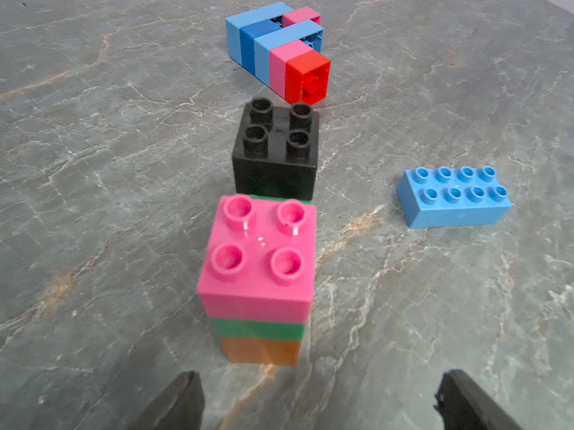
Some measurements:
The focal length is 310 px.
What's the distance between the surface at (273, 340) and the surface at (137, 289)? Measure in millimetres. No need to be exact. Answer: 88
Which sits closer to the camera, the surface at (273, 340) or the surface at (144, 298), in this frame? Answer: surface at (273, 340)
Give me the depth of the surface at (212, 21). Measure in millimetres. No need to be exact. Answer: 332
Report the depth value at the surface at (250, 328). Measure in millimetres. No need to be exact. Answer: 107
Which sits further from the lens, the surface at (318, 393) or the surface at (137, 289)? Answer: surface at (137, 289)
